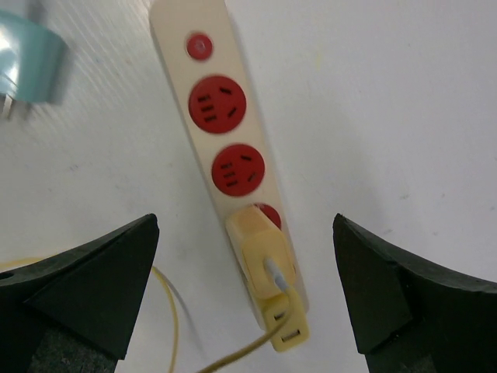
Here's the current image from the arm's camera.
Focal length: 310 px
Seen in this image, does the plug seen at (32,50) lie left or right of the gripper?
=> Left.
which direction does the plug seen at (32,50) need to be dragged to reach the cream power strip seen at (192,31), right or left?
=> Right.
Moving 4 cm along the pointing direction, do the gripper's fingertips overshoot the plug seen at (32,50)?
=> No.
